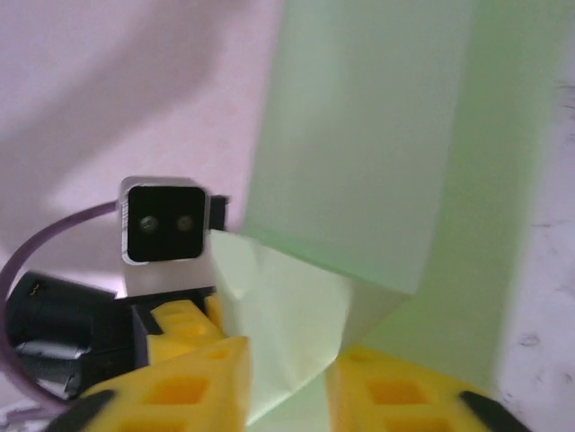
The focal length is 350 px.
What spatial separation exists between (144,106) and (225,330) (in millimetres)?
574

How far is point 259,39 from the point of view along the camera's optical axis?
0.644 meters

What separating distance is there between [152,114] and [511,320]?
60.5cm

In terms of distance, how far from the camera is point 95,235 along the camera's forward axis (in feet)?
2.004

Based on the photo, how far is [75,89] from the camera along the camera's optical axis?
58.3 centimetres

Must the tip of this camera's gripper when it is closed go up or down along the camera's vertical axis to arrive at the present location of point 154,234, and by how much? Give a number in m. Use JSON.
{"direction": "up", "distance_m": 0.028}

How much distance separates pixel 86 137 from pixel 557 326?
26.36 inches

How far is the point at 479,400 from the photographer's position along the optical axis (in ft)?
0.199

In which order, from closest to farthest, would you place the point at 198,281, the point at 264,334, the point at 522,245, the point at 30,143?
the point at 264,334 → the point at 198,281 → the point at 522,245 → the point at 30,143

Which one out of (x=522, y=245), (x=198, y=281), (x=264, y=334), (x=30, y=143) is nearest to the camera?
(x=264, y=334)

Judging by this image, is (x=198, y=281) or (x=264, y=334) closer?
(x=264, y=334)

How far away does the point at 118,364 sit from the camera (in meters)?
0.174

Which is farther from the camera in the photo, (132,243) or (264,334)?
(132,243)

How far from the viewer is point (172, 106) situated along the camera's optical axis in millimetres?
628

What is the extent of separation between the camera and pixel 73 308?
0.224m

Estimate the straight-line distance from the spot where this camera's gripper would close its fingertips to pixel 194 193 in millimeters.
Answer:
120

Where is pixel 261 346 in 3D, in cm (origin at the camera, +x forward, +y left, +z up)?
(11.2, 0.8, -4.0)

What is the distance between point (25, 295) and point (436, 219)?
0.275 m

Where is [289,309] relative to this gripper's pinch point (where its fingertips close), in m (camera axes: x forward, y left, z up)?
(0.009, 0.000, 0.010)

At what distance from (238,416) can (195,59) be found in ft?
2.140

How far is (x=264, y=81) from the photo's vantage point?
0.662 metres

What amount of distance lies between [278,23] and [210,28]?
0.125 metres

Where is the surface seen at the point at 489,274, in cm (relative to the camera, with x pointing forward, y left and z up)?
(24.4, -14.0, -3.8)

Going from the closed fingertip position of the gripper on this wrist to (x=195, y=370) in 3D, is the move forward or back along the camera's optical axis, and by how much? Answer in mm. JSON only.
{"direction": "back", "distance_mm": 21}

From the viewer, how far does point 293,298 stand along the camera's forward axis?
10.2 centimetres

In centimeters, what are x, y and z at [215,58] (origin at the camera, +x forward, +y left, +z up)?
(63.2, 12.9, 28.7)

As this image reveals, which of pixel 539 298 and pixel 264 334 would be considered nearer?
pixel 264 334
